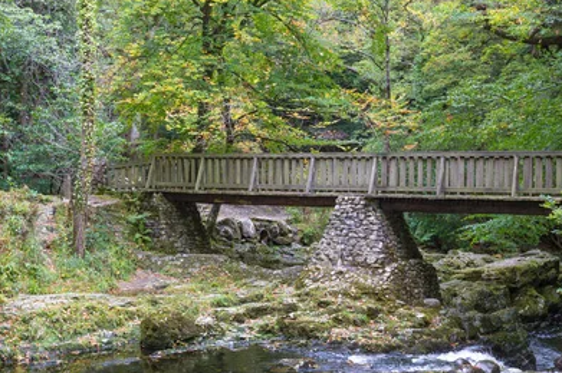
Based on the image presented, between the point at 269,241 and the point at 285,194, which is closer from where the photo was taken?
the point at 285,194

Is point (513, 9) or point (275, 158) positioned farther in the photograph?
point (275, 158)

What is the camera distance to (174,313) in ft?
39.5

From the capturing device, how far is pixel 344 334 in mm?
12489

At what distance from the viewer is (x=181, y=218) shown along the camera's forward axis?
21001 mm

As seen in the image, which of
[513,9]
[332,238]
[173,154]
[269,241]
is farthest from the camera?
[269,241]

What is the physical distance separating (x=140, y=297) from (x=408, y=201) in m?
7.00

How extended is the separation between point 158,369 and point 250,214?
61.2 feet

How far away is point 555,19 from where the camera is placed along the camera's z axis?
14398 millimetres

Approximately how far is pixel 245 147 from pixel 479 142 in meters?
7.29

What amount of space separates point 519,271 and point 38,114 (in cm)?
1481

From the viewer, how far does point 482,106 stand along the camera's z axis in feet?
53.1

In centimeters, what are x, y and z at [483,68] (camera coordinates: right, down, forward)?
(652, -381, 2081)

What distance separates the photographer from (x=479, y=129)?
52.0 feet

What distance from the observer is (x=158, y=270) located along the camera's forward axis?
1821cm

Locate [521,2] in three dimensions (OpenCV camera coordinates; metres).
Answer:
(5.28, -4.05, 14.28)

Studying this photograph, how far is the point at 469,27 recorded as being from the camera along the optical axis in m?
18.2

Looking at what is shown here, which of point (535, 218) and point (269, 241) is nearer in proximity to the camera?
point (535, 218)

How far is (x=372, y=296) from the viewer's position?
1507cm

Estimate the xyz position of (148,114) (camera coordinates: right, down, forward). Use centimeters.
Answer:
(-411, -225, 2003)

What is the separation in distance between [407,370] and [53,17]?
17.9 metres

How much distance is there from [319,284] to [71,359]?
6909 mm

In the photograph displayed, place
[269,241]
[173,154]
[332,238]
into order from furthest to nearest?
[269,241]
[173,154]
[332,238]
